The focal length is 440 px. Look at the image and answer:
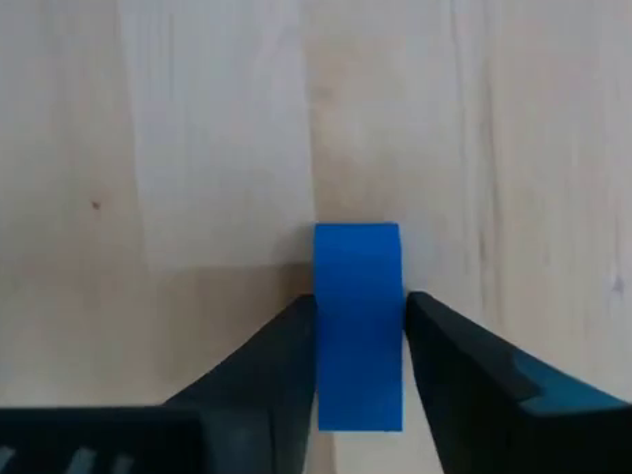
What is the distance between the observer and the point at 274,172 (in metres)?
0.094

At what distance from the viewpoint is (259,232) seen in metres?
0.096

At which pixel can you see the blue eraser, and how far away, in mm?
(358, 319), 87 mm

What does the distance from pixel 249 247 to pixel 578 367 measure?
78 mm

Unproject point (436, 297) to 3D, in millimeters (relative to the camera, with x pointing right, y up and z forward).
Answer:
(27, -13, 97)

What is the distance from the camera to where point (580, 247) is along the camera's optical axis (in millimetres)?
94

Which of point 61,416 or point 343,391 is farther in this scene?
point 343,391

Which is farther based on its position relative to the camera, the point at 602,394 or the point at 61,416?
the point at 602,394

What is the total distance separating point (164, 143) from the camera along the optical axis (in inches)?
3.72

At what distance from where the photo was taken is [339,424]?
0.086 meters

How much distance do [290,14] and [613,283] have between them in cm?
9.0

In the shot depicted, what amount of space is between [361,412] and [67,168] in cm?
8.0

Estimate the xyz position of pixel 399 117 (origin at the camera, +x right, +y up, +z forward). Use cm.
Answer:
(1.8, 2.5, 9.2)

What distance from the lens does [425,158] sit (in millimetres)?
93

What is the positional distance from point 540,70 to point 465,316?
0.178 ft

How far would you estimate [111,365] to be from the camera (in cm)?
10.1

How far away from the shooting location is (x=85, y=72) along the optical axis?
3.67 inches

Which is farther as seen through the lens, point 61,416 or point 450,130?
point 450,130
